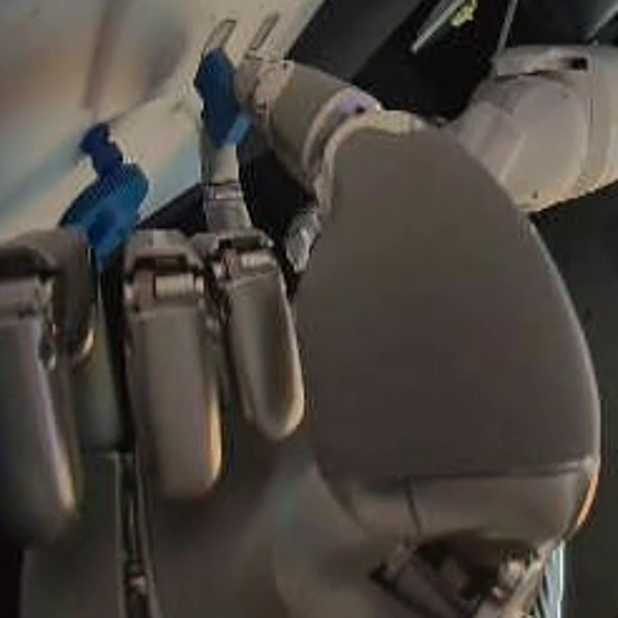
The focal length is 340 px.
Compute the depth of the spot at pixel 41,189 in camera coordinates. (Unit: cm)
I'd estimate 11.9 centimeters.
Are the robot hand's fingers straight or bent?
Bent
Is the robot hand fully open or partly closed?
Partly closed
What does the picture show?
A close-up of a grey robotic hand with curled fingers near two small blue objects, with a pale surface and a dark background behind it.
